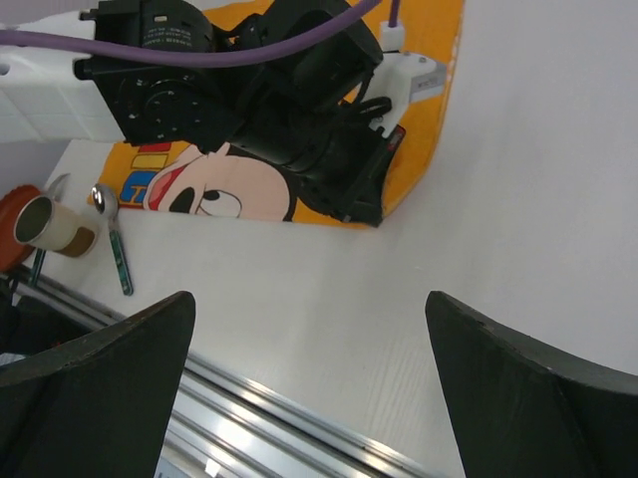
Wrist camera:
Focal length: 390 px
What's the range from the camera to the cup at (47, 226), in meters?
0.544 meters
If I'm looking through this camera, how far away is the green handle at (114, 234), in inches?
23.3 inches
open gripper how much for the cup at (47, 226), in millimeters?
64 millimeters
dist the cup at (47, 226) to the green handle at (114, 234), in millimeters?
86 millimeters
